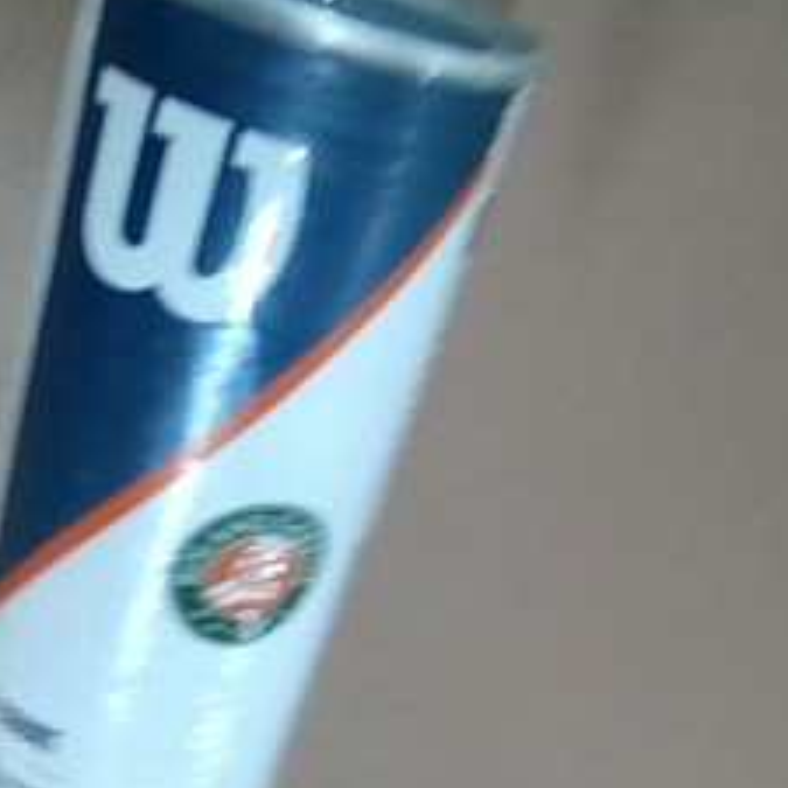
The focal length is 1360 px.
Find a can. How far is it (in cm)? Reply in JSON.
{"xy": [288, 117], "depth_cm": 19.1}
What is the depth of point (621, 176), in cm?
27.2
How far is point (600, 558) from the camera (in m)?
0.322
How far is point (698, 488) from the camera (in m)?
0.313
